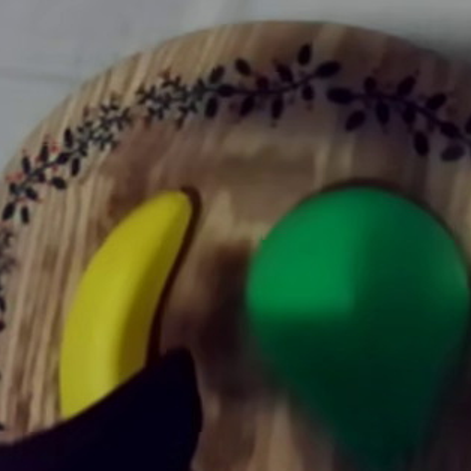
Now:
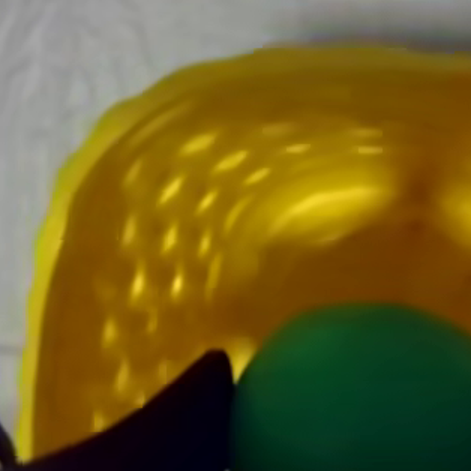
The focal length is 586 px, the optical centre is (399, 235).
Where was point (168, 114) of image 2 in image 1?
out of view
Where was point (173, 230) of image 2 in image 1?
out of view
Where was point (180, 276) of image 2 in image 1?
out of view
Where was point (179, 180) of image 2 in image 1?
out of view
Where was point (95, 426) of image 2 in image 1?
out of view
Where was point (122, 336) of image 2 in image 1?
out of view
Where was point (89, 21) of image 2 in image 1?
out of view
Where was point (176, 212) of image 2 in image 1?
out of view
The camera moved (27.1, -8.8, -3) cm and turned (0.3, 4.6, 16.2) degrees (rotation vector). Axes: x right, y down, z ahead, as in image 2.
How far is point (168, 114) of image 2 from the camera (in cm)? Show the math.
In image 1: out of view, so can't triangulate
Depth by eye ≈ 12.1 cm
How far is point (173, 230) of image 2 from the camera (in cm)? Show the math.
In image 1: out of view, so can't triangulate
Depth by eye ≈ 16.9 cm
